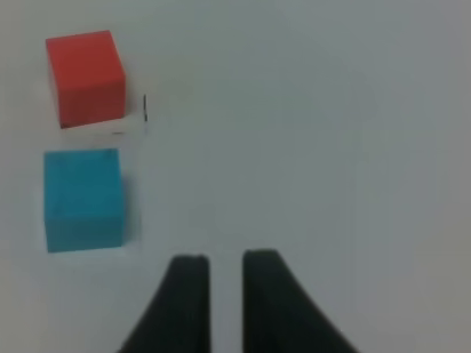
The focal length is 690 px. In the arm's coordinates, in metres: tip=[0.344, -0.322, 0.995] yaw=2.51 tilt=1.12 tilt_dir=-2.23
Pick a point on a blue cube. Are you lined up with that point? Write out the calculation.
Blue cube: at (84, 183)
Where the gripper would land if lowered vertically: below the image
Offset right in the image ≈ -0.039 m
Offset up in the image ≈ 0.157 m
Image right, in the arm's axes = (cos(yaw), sin(yaw)) = (cos(2.51), sin(2.51)) = (-0.807, 0.590)
Image up, in the arm's axes = (-sin(yaw), cos(yaw)) = (-0.590, -0.807)
Move = offset right · image right + offset up · image up = -0.039 · (-0.807, 0.590) + 0.157 · (-0.590, -0.807) = (-0.061, -0.150) m
Target = tip + move = (0.344, -0.322) + (-0.061, -0.150) = (0.283, -0.472) m
Length of the move = √((-0.061)² + (-0.150)²) = 0.162 m
Lined up (within 0.02 m)? 0.162 ≥ 0.02, so no
